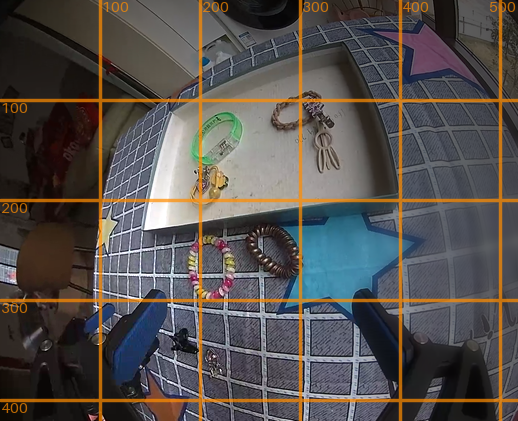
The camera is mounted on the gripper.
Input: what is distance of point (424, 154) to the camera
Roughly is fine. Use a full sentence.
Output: The camera is separated from point (424, 154) by 0.15 m.
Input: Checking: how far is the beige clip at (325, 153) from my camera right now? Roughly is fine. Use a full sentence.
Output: The distance from the camera to the beige clip at (325, 153) is 0.20 m.
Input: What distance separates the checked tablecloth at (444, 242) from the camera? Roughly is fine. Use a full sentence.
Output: The estimated depth of the checked tablecloth at (444, 242) from the camera is 0.13 m.
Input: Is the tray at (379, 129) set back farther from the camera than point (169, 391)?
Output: no
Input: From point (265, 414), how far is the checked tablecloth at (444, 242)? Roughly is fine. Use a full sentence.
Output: The distance of point (265, 414) from the checked tablecloth at (444, 242) is about 0.23 m.
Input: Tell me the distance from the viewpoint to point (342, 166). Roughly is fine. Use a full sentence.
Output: The range from the camera to point (342, 166) is 0.19 m.
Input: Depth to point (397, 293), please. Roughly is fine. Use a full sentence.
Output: From the lens, point (397, 293) is about 0.14 m away.
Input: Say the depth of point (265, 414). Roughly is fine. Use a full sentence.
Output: Point (265, 414) is at a depth of 0.15 m.
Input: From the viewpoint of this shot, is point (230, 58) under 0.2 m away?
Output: no
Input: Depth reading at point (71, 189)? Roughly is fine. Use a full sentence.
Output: Point (71, 189) appears at a camera distance of 1.23 m.
